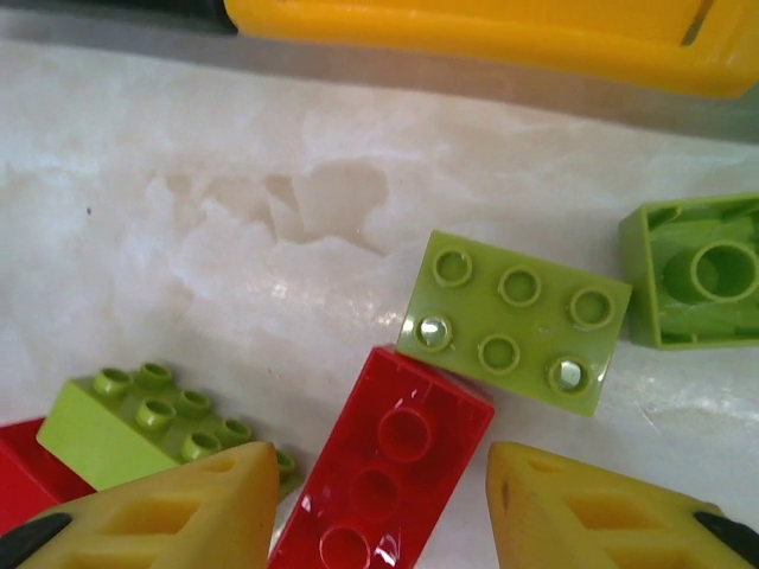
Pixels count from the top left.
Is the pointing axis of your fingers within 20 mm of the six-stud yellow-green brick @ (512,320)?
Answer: No
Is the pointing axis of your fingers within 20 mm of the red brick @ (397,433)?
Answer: Yes
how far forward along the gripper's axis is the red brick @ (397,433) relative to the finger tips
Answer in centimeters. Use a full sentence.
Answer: The forward distance from the fingertips along the gripper's axis to the red brick @ (397,433) is 1.6 cm.
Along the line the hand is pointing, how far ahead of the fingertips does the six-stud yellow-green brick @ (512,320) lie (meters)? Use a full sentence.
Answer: Along where the gripper points, the separation between its tips and the six-stud yellow-green brick @ (512,320) is 0.025 m.
